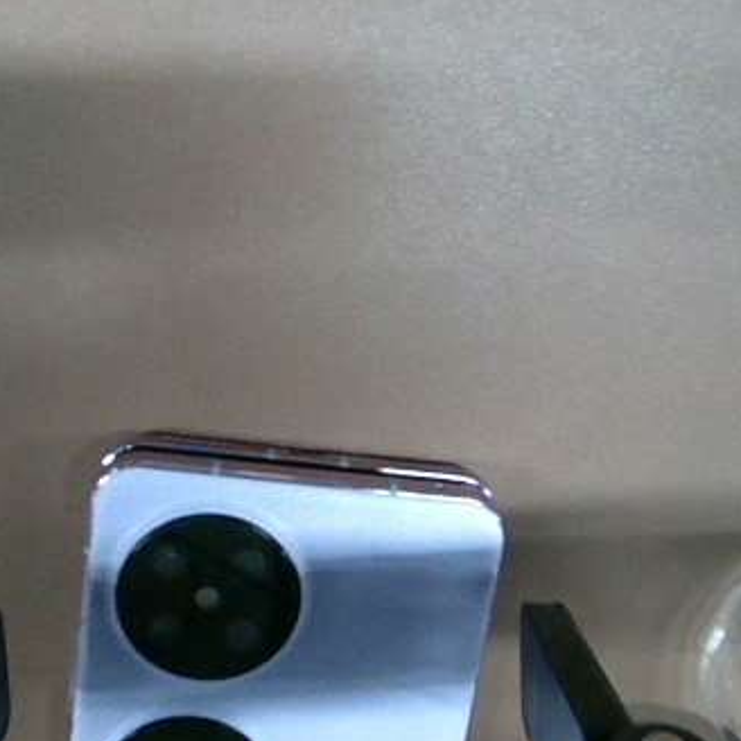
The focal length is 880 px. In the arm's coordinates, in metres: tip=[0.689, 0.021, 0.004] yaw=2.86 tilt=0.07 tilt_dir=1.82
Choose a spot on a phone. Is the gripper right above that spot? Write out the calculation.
Phone: at (288, 599)
Where the gripper would land: (264, 622)
Error right in the image ≈ 0.005 m
Error up in the image ≈ 0.006 m
Image right, in the arm's axes = (cos(yaw), sin(yaw)) = (cos(2.86), sin(2.86)) = (-0.961, 0.278)
Image up, in the arm's axes = (-sin(yaw), cos(yaw)) = (-0.278, -0.961)
Move = error right · image right + error up · image up = 0.005 · (-0.961, 0.278) + 0.006 · (-0.278, -0.961) = (-0.006, -0.004) m
New position = tip + move = (0.689, 0.021) + (-0.006, -0.004) = (0.683, 0.017) m
Length of the move = √((-0.006)² + (-0.004)²) = 0.007 m
Lined up (within 0.02 m)? 0.007 < 0.02, so yes
